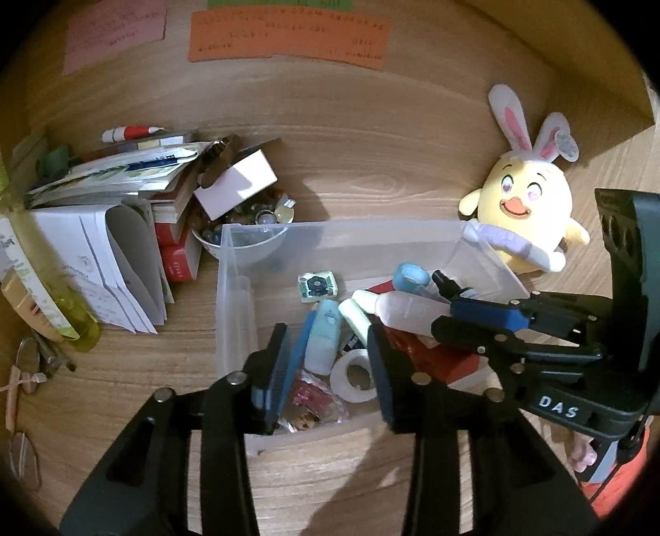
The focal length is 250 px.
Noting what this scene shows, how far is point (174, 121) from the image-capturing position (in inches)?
7.98

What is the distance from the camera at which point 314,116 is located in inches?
9.66

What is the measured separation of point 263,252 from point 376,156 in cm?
19.0

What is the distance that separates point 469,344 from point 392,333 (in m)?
0.087

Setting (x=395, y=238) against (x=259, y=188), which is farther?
(x=395, y=238)

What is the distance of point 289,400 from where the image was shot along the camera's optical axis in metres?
0.167

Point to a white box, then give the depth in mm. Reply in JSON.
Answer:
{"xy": [237, 184], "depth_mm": 206}

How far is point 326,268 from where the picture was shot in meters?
0.251

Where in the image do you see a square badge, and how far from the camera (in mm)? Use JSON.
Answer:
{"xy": [317, 286], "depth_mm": 238}

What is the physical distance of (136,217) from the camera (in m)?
0.144

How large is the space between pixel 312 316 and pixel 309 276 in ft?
0.147

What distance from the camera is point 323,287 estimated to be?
23.9 cm

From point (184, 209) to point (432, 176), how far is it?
322 mm

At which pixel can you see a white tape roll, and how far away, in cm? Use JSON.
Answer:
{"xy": [355, 375], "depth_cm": 17.8}

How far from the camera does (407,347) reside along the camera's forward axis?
0.197 metres

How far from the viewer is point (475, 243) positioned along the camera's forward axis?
9.80 inches

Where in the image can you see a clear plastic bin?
[230, 289]

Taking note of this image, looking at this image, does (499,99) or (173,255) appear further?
(499,99)

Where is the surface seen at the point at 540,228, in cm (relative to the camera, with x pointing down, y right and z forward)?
(-5.0, 27.4, 24.3)

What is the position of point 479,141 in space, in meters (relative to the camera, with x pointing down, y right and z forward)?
(-0.190, 0.228, 0.302)

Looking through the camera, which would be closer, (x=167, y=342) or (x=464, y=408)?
(x=464, y=408)
